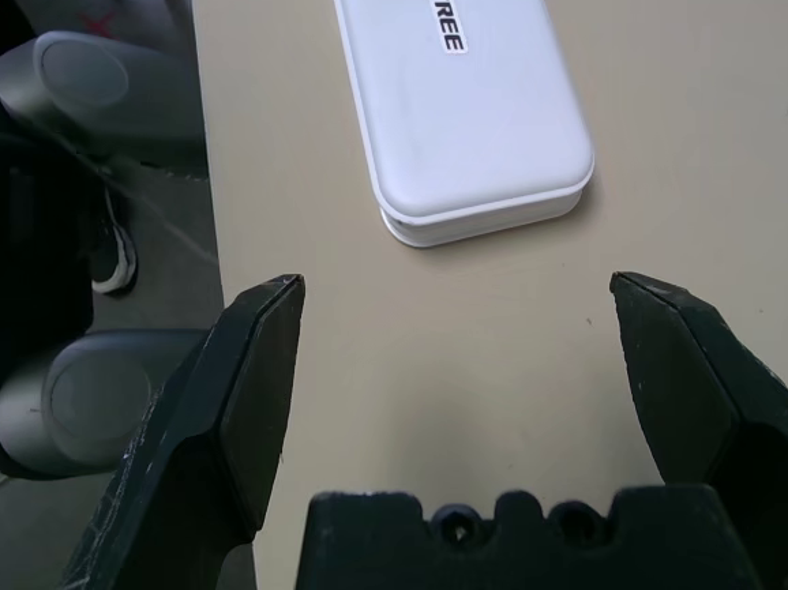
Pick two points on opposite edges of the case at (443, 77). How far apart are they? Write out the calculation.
True span ≈ 8.8 cm
Edges: (353, 96), (560, 53)
Span in pixels = √((560 - 353)² + (96 - 53)²) = 211 px
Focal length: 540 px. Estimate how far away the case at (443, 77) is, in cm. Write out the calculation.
Distance from the camera = focal length · true span / span in pixels = 540 · 8.8 / 211 = 22.5 cm
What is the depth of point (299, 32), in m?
0.255
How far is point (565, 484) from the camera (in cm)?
19.9
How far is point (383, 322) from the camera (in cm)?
21.7
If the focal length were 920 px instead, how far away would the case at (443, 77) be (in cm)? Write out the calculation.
Distance from the camera = focal length · true span / span in pixels = 920 · 8.8 / 211 = 38.4 cm
